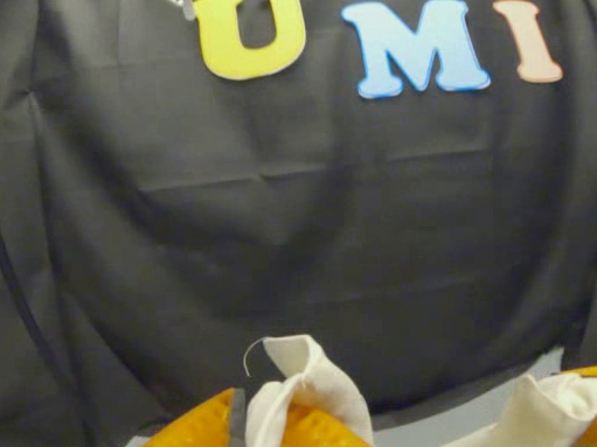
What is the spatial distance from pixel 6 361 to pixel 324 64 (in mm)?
1179

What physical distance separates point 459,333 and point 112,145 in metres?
0.946

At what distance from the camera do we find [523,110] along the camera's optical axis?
2.237ft

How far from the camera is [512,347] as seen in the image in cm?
84.0

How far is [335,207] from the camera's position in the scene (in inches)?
30.16

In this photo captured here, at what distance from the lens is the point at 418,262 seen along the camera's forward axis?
2.478 ft

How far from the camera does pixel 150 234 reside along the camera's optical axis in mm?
796

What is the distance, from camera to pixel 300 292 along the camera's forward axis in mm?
786

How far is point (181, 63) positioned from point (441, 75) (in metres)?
0.562

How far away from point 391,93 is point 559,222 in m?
0.519

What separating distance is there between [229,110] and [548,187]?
2.444ft

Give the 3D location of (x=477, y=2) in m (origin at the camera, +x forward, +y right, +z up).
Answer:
(0.652, 0.441, 0.563)

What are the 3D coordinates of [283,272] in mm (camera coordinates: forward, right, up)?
(801, -31, -121)

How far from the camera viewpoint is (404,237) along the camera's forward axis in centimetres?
74.9

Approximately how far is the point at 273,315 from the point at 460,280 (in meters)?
0.423

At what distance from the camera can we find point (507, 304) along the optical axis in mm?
807

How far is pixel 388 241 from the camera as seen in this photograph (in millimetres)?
753

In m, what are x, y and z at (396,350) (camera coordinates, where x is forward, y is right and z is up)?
(0.813, 0.237, -0.338)
